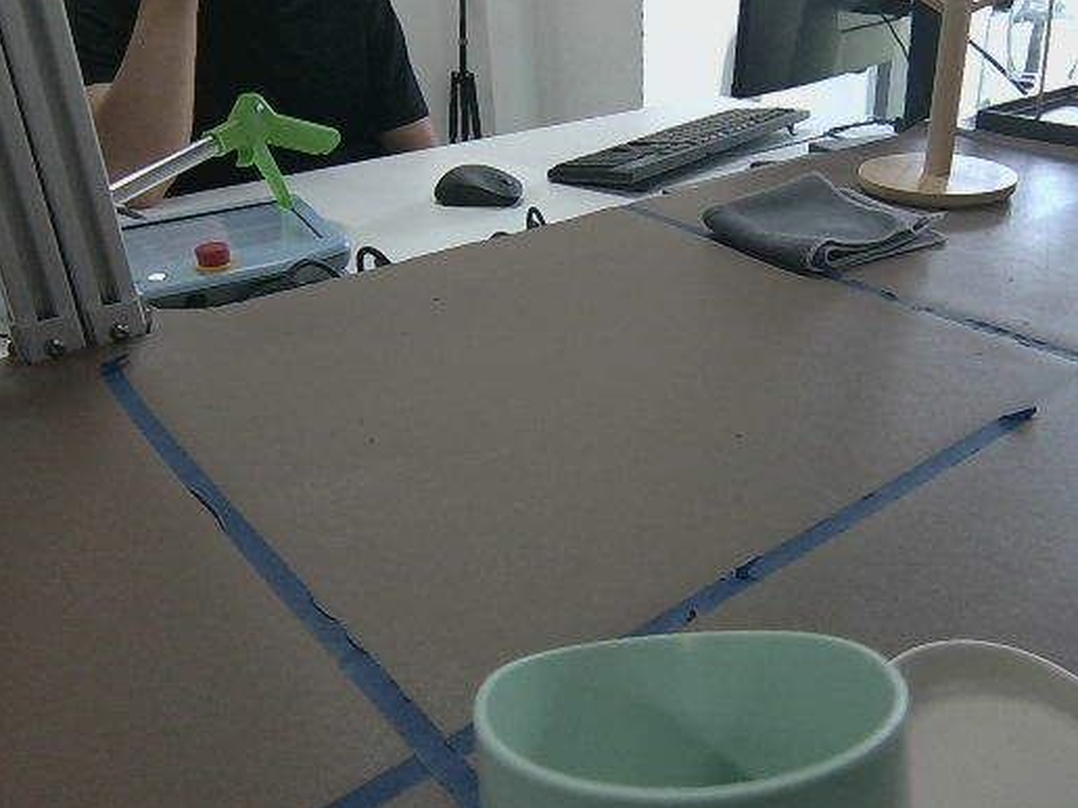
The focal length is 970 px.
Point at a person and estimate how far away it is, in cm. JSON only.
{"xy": [258, 24], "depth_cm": 131.7}
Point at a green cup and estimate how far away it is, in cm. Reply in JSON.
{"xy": [694, 765], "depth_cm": 17.2}
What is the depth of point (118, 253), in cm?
52.6
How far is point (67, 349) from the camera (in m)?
0.527
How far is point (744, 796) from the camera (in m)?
0.122
